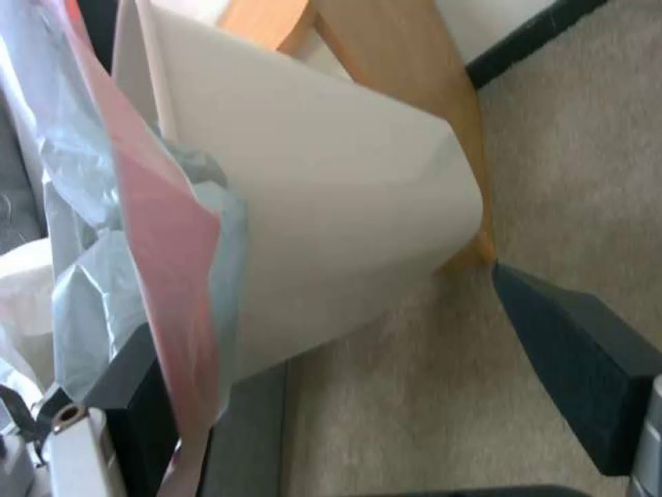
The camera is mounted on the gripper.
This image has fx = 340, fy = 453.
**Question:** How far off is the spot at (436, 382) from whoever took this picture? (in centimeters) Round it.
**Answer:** Approx. 57 centimetres.

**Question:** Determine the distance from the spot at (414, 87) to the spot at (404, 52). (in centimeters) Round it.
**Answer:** Approx. 4 centimetres.

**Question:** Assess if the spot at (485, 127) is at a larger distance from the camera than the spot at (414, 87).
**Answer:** Yes.

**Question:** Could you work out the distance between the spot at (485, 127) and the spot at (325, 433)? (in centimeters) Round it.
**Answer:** Approx. 57 centimetres.

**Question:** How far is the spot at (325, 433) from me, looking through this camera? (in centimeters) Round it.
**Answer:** Approx. 70 centimetres.

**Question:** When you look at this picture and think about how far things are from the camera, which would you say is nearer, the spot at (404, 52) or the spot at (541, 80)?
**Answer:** The spot at (404, 52).

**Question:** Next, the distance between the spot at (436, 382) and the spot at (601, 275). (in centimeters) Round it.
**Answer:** Approx. 27 centimetres.

